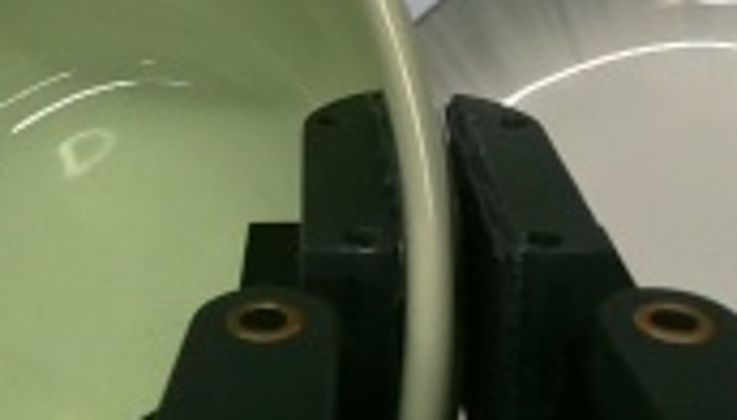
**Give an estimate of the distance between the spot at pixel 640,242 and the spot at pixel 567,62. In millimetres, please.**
approx. 45 millimetres

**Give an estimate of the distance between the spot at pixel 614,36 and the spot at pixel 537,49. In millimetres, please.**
approx. 19 millimetres

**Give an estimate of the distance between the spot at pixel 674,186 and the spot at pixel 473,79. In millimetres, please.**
approx. 52 millimetres

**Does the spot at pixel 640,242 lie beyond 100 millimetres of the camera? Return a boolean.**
true

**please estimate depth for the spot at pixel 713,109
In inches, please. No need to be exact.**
approx. 9 inches

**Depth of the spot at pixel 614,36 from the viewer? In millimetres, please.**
approx. 219 millimetres

